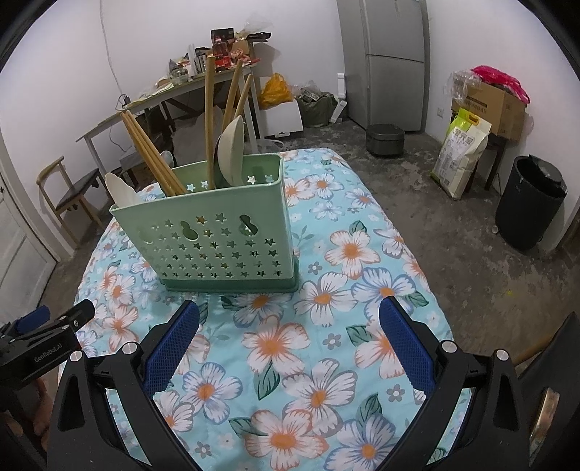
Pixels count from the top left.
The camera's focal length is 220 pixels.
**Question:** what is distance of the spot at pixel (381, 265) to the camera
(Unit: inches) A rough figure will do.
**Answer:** 10

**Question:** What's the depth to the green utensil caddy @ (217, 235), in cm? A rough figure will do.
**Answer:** 20

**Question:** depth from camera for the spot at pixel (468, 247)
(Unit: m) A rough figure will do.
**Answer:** 0.83

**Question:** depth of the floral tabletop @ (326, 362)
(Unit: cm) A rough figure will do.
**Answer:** 19

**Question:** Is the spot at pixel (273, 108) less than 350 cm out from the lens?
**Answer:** Yep

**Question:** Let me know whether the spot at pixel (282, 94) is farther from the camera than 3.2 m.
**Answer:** Nope

